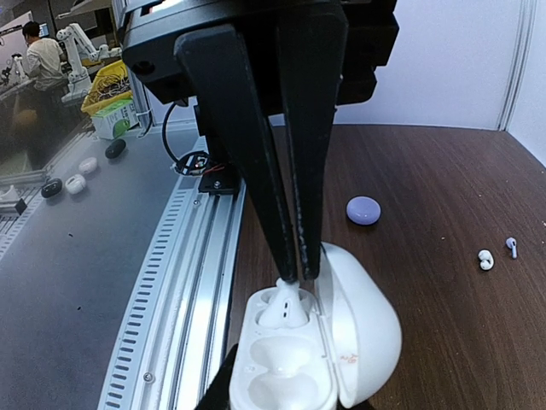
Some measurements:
**The surface at (305, 377) closer than 100 mm to the lens?**
Yes.

**Determine whether the surface at (392, 32) is positioned farther from the camera than the surface at (416, 59).**
No.

**distance from camera to the surface at (286, 25)? Roughly is fine.**
67 mm.

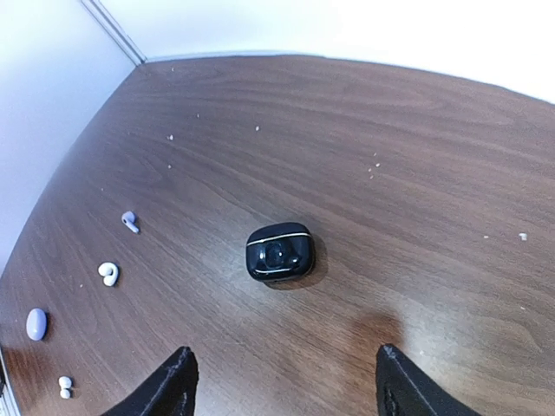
**The surface at (290, 240) closer than 420 mm to the lens?**
Yes.

**Determine whether the surface at (303, 339) is positioned farther from the camera than the surface at (62, 279).**
No.

**distance from camera to the surface at (233, 244)? Roughly is fine.**
260 mm.

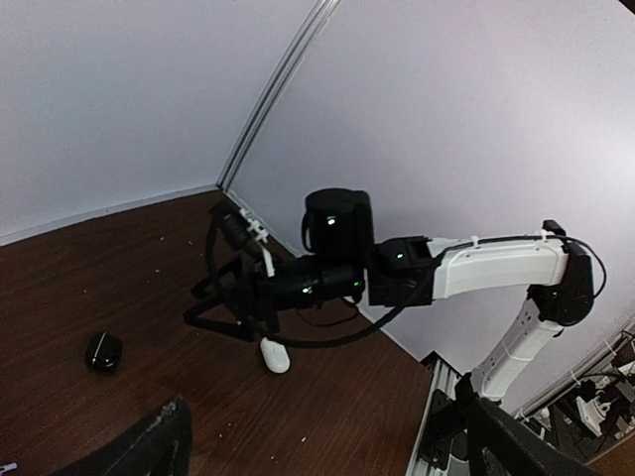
**The surface at (99, 293) closer than 270 mm to the lens?**
No.

**Determine whether the surface at (147, 82) is positioned farther from the camera than the surface at (179, 195).**
No.

**distance from camera to the surface at (302, 295)? Roughly is fine.**
362 mm.

